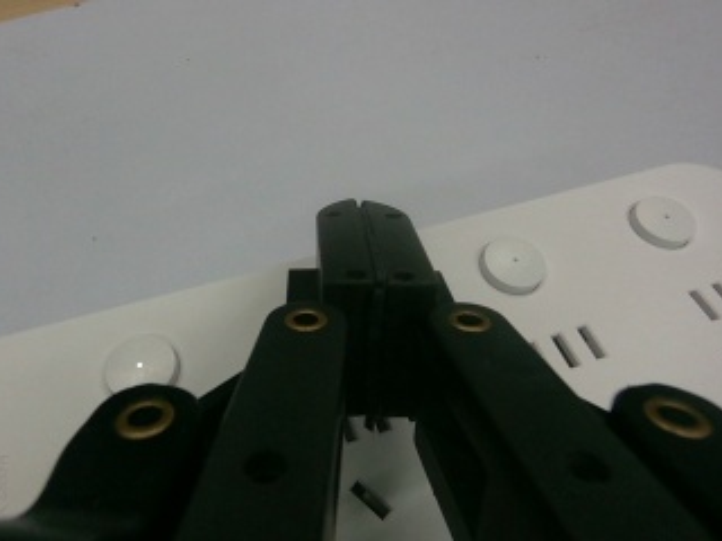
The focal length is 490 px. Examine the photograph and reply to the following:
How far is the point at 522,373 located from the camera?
66mm

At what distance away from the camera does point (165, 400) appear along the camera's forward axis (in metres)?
0.06

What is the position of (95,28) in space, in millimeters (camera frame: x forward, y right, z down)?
(213, -121, -111)

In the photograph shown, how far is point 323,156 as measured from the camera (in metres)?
0.18

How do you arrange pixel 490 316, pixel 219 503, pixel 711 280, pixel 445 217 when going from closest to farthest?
pixel 219 503, pixel 490 316, pixel 711 280, pixel 445 217

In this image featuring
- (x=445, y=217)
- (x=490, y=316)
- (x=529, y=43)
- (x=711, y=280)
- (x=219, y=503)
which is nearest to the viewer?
(x=219, y=503)

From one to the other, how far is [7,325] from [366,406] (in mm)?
113

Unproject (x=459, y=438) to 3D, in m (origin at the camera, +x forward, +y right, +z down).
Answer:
(0.067, 0.013, 0.023)

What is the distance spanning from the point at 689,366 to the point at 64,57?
245 mm

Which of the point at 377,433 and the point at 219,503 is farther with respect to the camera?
the point at 377,433

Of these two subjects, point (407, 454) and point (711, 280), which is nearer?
point (407, 454)

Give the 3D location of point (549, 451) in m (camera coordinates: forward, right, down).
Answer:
(0.054, 0.020, 0.020)

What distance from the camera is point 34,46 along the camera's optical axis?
0.20 m

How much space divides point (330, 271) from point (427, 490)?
0.141ft

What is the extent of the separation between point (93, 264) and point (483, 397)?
129mm

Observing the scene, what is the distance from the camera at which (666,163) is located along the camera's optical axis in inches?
7.30

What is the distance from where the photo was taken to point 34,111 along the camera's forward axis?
181 mm

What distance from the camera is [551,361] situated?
0.10 meters

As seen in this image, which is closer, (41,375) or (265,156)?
(41,375)

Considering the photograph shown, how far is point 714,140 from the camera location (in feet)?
0.64

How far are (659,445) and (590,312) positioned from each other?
0.06 metres

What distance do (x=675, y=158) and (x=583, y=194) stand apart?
84mm

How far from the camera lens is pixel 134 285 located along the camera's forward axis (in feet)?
0.46
